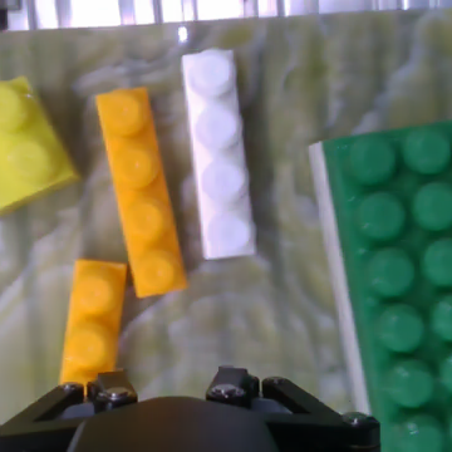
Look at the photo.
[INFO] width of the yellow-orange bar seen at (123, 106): 31 millimeters.
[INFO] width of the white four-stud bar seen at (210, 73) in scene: 31 millimeters.
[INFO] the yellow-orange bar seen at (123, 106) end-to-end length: 121 millimeters.
